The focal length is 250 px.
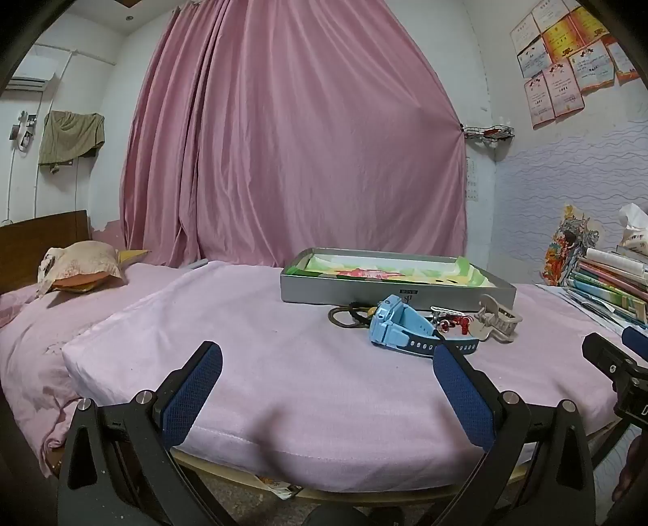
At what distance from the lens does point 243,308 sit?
295 mm

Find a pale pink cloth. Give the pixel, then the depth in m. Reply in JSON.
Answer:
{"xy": [251, 344], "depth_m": 0.218}

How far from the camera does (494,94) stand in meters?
0.98

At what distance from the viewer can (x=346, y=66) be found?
1.09m

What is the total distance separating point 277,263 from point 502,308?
124.1 centimetres

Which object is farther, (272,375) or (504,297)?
(504,297)

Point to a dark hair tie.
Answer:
[346,318]

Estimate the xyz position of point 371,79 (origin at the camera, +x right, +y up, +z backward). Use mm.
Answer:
(264, 1105, -1089)

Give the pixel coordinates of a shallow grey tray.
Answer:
(397, 289)

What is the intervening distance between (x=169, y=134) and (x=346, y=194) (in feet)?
4.16

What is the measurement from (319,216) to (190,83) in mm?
1297

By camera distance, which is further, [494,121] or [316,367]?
[494,121]

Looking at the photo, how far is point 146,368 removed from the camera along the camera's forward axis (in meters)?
0.15

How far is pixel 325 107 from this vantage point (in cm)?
118.0

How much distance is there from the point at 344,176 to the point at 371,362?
1.24 meters

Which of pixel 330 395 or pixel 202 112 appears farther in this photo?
pixel 202 112

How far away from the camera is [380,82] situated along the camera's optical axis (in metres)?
1.08

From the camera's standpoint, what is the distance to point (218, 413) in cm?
13.0

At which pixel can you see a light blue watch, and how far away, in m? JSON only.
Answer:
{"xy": [399, 328], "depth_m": 0.206}

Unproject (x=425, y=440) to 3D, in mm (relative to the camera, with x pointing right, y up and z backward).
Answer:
(59, -99, -115)

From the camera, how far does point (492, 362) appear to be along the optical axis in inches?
7.33
